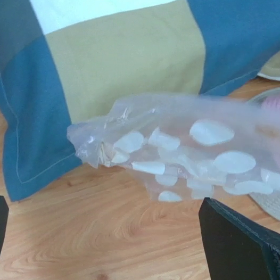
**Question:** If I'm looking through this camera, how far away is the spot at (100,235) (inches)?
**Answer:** It's about 19 in away.

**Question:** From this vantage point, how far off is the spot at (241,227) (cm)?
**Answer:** It's about 11 cm away.

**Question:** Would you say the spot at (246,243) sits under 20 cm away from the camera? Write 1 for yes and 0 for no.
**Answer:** 1

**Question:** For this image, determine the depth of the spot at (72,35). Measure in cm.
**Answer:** It's about 42 cm away.

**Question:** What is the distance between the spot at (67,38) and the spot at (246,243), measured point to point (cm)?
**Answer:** Straight line: 37 cm.

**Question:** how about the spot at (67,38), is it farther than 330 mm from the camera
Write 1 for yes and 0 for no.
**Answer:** 1

